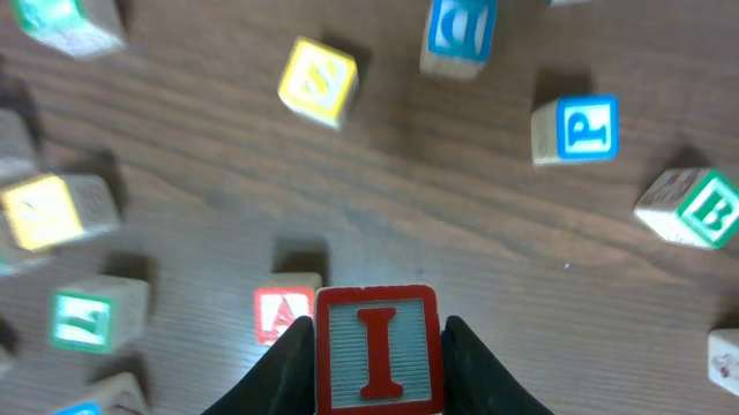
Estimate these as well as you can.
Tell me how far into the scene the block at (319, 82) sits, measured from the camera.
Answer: 17.6 centimeters
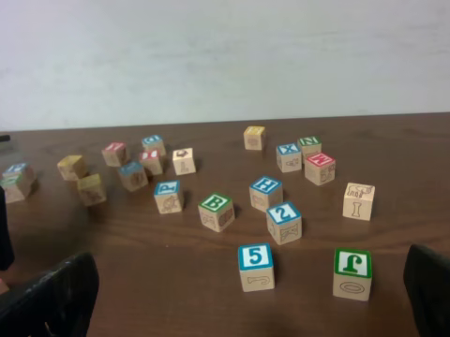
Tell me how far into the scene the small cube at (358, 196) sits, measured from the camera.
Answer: 33.2 centimeters
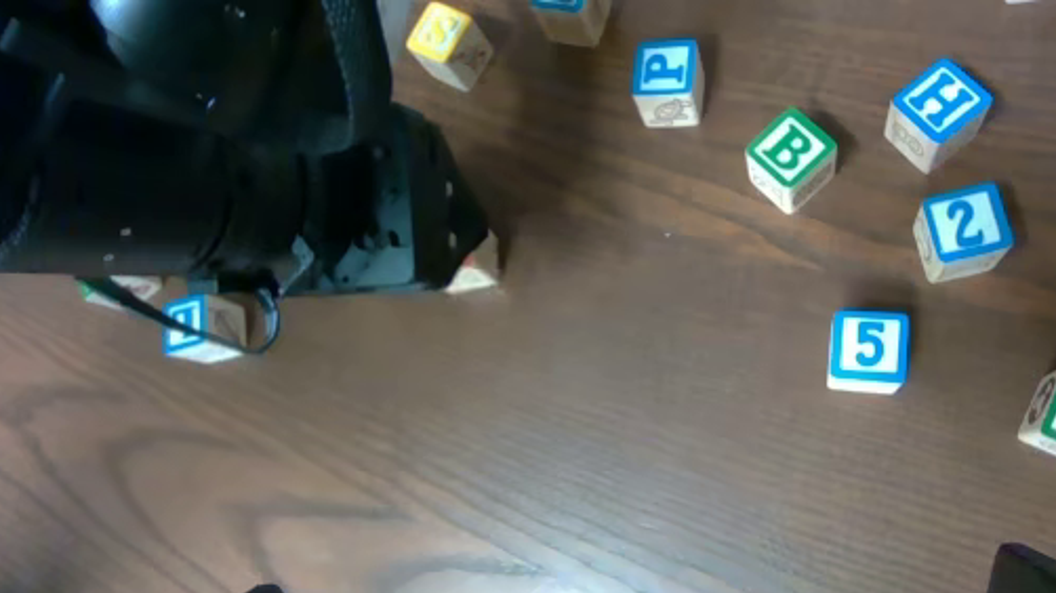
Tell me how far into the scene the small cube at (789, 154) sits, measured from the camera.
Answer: 30.4 centimeters
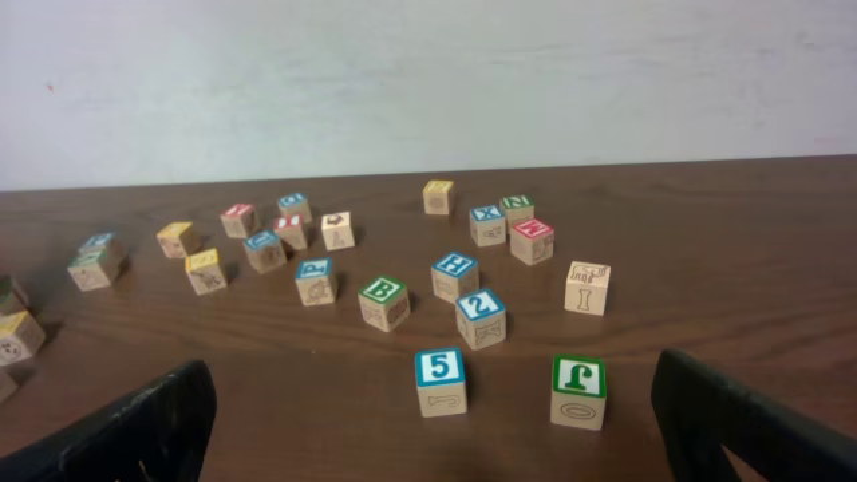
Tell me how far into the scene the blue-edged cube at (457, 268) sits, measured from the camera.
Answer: 36.2 centimeters
